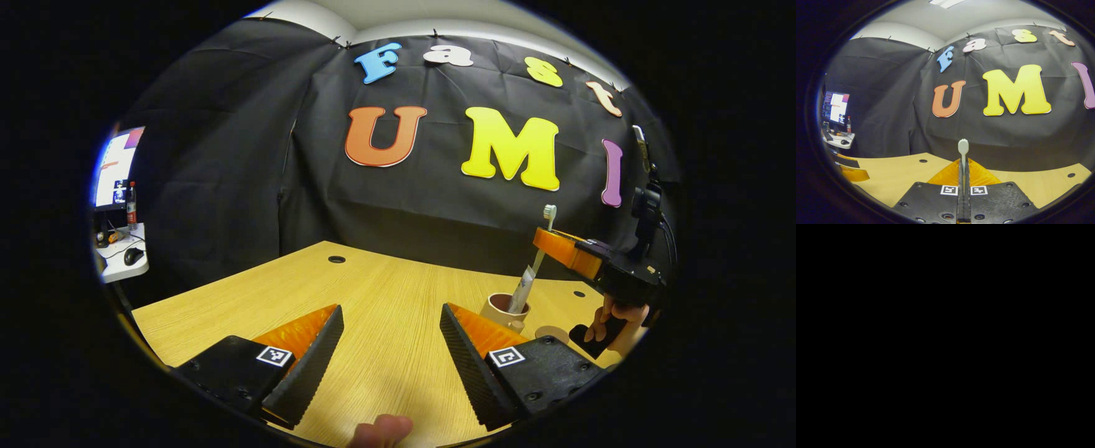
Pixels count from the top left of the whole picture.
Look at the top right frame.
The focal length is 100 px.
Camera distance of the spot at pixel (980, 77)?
57.1 centimeters
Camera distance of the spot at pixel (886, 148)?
78.3 centimeters
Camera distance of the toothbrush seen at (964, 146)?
12.9 centimeters
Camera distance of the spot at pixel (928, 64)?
118.1 centimeters
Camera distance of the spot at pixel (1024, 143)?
30.0 centimeters
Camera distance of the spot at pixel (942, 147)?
64.7 centimeters
